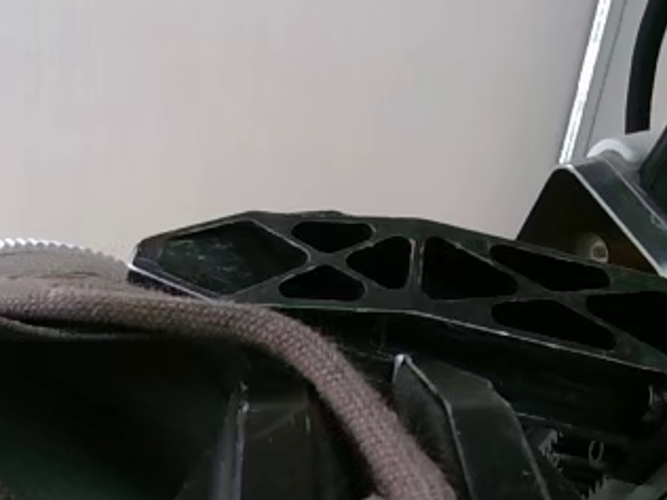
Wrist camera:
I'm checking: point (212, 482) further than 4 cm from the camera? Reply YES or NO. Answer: YES
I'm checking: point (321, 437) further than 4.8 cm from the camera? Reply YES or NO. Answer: YES
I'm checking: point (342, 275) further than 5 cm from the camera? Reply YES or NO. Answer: YES
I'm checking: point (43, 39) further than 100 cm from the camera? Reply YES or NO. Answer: NO
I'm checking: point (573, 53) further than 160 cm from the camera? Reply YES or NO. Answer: NO
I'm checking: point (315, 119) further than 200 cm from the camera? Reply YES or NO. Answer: NO
